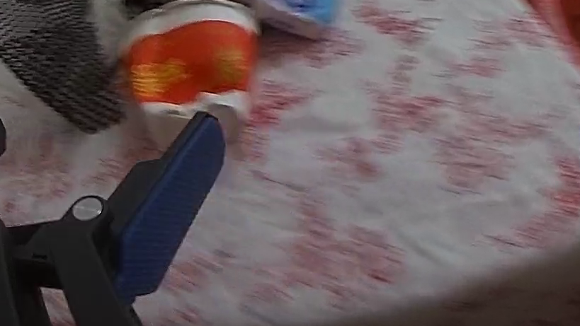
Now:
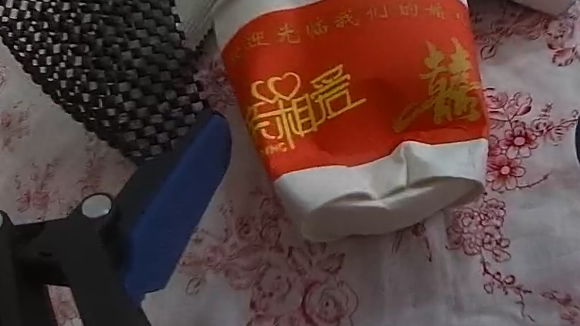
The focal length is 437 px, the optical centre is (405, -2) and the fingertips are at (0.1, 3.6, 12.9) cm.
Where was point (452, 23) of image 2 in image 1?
[235, 38]
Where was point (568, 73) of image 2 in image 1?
[316, 71]
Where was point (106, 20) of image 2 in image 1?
[59, 48]
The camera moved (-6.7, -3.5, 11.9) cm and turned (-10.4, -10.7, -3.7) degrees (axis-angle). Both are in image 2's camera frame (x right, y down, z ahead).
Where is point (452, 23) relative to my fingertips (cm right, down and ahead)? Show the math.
In image 1: (235, 38)
Lens distortion: too large to triangulate
Depth ≈ 13.6 cm
Right of the camera = (x − centre x) × depth ÷ focal length = (452 − 405) × 13.6 ÷ 437 = 1.5 cm
Down from the camera = (y − centre y) × depth ÷ focal length = (23 − (-2)) × 13.6 ÷ 437 = 0.8 cm
Offset = (right, down, depth) − fingertips = (1.5, 0.8, 13.6) − (0.1, 3.6, 12.9) = (1.4, -2.8, 0.7) cm
Between the fingers? no
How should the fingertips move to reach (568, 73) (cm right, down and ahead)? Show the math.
In image 1: (316, 71)
Lens distortion: too large to triangulate
Depth ≈ 15.6 cm
Right of the camera ≈ 6.2 cm
Down from the camera ≈ 2.9 cm
Offset = (right, down, depth) − fingertips = (6.2, 2.9, 15.6) − (0.1, 3.6, 12.9) = (6.1, -0.7, 2.7) cm
Between the fingers? no
